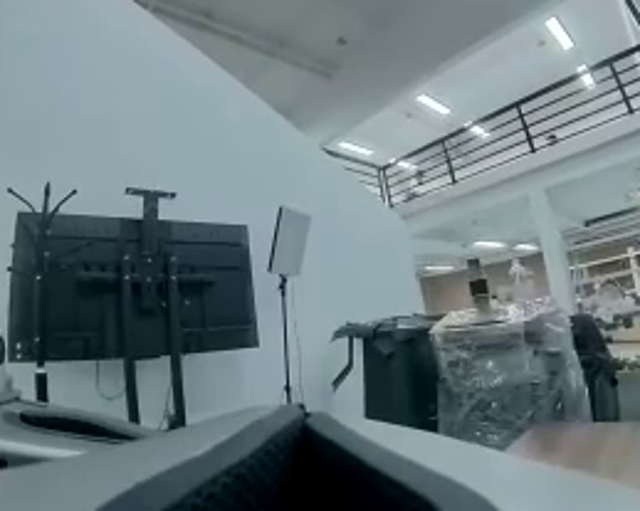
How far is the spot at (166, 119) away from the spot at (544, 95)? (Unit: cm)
approx 445.3 cm
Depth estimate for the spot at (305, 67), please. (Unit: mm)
5930 mm or so.
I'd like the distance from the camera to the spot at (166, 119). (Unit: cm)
Close to 214.4 cm.
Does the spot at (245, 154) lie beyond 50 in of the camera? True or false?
True
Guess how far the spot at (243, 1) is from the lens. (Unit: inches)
184.8 in, roughly.
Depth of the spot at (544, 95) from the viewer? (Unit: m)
That's 4.091 m.
